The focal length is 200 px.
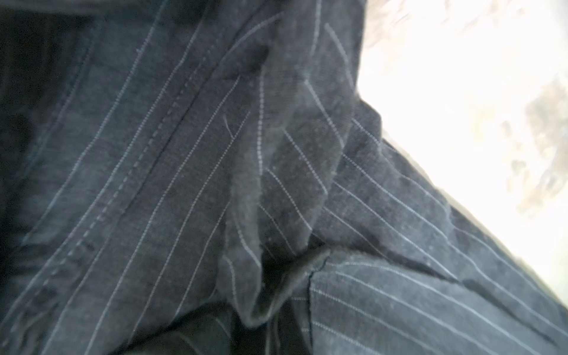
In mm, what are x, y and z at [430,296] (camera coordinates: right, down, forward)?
(92, 68, 115)

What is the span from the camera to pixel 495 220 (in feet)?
0.432

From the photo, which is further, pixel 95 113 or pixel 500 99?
pixel 500 99

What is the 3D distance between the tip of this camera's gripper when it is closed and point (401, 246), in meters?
0.074

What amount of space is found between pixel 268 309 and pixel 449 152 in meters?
0.129

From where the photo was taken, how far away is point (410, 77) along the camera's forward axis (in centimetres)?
10.6

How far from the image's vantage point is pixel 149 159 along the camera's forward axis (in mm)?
80

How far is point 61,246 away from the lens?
7.2 cm

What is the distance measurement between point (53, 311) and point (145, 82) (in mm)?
85

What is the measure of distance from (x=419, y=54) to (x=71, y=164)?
0.166m

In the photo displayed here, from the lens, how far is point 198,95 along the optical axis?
82 millimetres

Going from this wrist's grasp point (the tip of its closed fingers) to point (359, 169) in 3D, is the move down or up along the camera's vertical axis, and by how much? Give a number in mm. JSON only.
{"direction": "up", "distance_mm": 52}

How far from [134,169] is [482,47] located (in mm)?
194

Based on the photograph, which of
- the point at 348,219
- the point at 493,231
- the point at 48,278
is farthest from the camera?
the point at 493,231

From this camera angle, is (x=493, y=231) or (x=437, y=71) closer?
(x=437, y=71)

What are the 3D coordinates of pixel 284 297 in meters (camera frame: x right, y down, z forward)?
(0.005, 0.045, 0.076)

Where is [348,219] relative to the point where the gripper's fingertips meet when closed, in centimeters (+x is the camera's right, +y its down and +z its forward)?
(4.1, -2.7, 1.1)

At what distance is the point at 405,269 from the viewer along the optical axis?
0.364 ft

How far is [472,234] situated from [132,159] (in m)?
0.188

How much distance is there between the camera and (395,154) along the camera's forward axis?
0.109 m

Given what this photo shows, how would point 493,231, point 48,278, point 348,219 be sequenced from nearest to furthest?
point 48,278
point 348,219
point 493,231

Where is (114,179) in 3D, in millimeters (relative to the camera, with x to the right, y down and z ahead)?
(-61, 3, 77)

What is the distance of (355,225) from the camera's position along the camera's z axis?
4.18 inches

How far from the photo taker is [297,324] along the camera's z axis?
0.217 ft

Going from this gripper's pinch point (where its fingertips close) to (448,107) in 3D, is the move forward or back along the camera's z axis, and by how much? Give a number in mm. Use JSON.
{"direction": "forward", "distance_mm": 20}

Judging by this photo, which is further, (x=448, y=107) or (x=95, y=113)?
(x=448, y=107)

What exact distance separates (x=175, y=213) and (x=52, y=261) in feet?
0.140
